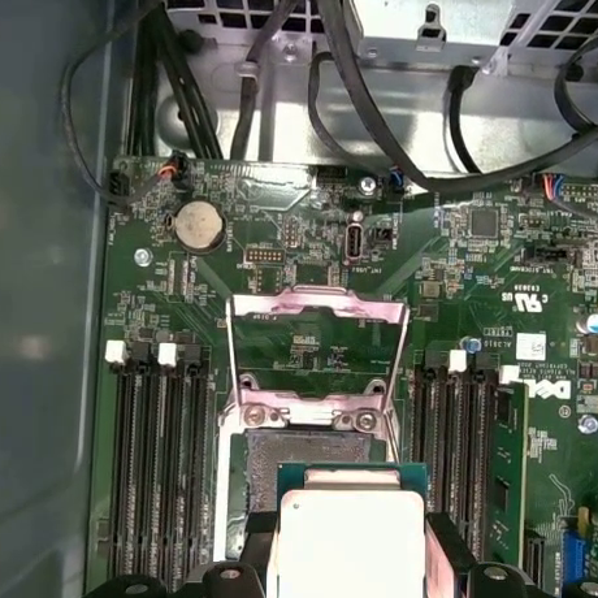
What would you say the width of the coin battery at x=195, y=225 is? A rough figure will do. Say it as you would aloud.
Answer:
twenty-one millimetres
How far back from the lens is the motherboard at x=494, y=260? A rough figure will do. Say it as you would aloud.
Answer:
two hundred twenty-five millimetres
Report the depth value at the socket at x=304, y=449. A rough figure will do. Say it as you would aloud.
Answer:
two hundred twelve millimetres
